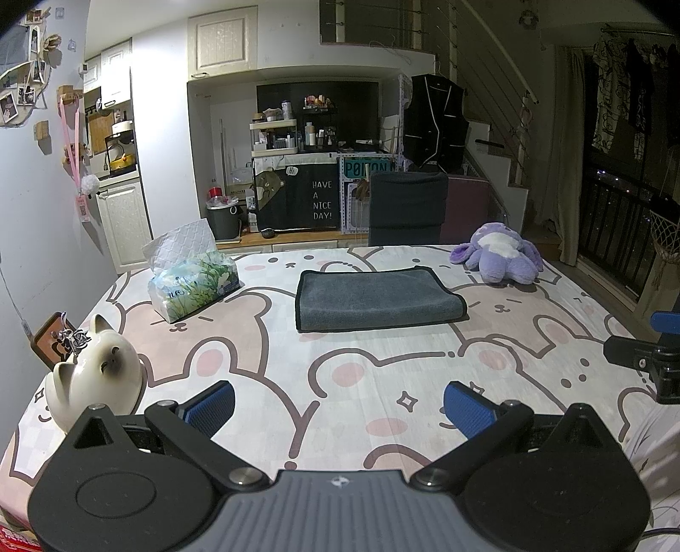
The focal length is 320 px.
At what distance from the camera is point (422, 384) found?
41.5cm

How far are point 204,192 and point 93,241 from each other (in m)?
1.31

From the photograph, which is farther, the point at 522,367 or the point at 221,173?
the point at 221,173

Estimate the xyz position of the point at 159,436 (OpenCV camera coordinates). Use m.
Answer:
(-0.054, 0.038, 0.079)

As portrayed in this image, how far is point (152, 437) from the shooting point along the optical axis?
84 millimetres

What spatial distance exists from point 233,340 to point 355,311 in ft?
0.68

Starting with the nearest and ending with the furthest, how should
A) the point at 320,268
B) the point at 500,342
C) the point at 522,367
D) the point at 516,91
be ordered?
the point at 522,367
the point at 500,342
the point at 320,268
the point at 516,91

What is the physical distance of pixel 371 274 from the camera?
2.165ft

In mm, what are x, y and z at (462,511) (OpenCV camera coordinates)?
(23, 38, 47)

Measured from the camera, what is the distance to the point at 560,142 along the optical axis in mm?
2214

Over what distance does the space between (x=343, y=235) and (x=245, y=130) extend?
1169mm

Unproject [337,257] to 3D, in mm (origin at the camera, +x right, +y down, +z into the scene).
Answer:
(-2, -124, 754)

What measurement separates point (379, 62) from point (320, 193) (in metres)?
1.04

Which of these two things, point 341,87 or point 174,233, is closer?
point 174,233

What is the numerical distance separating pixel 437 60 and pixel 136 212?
2.42 m

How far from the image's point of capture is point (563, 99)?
6.400 ft

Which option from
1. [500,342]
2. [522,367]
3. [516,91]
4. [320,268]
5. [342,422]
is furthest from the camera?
[516,91]

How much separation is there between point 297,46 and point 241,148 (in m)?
1.00

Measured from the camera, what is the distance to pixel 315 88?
2.00 m

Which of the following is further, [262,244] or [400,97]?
[262,244]

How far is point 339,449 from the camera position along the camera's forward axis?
33.4 cm

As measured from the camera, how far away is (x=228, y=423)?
35.9cm

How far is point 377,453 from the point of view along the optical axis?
1.071ft
